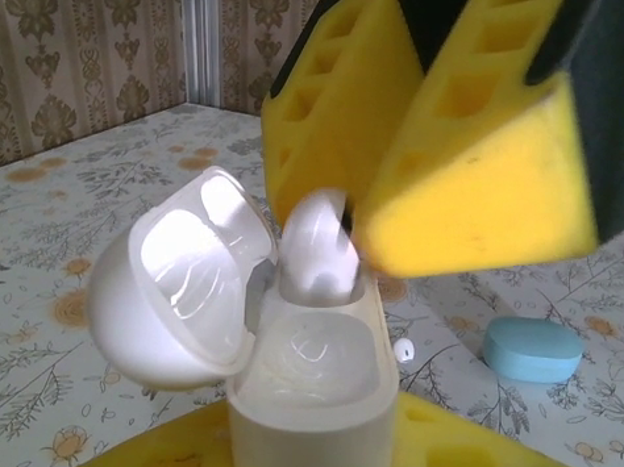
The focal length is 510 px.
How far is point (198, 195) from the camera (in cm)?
8.1
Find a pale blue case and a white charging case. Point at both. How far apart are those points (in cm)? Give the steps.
Pale blue case: at (533, 347), depth ≈ 31.4 cm
White charging case: at (310, 412), depth ≈ 5.8 cm
Offset in the image plane ≈ 14.8 cm
Depth offset = 31.4 - 5.8 = 25.6 cm
Distance = √(offset in the image plane² + depth offset²) = √(14.8² + 25.6²) = 29.6 cm
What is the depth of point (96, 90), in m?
0.688
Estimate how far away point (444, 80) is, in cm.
8.7
